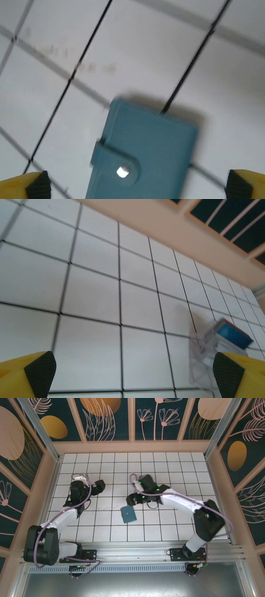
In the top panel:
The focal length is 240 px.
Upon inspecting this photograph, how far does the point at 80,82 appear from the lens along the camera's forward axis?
239 millimetres

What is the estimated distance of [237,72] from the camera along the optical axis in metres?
0.180

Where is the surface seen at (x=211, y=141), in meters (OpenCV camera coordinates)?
(0.060, 0.032, 0.185)

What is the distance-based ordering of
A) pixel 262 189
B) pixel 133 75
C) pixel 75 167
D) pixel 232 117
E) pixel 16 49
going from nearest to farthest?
1. pixel 262 189
2. pixel 232 117
3. pixel 133 75
4. pixel 75 167
5. pixel 16 49

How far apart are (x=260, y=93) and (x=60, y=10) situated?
8.17 inches

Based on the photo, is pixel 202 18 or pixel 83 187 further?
pixel 83 187

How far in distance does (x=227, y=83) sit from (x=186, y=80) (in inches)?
1.24

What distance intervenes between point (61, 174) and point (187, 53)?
16.9cm

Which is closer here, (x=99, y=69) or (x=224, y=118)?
(x=224, y=118)

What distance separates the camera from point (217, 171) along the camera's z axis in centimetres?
18.3

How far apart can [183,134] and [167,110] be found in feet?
0.088

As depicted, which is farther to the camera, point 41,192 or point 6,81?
point 6,81

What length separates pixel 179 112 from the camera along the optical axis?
19.7cm

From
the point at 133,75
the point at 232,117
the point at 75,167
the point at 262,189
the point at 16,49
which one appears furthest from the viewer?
the point at 16,49

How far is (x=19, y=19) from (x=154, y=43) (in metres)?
0.174

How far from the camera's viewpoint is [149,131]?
0.634ft

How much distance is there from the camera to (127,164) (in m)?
0.198

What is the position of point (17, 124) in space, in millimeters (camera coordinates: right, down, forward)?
(-129, 28, 272)

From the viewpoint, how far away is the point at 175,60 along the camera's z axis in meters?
0.200

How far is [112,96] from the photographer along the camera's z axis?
0.223 metres

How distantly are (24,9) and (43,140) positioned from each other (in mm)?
153

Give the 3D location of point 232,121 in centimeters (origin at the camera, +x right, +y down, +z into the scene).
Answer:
(7.4, 1.7, 18.0)

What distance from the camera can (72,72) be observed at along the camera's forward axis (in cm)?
24.4
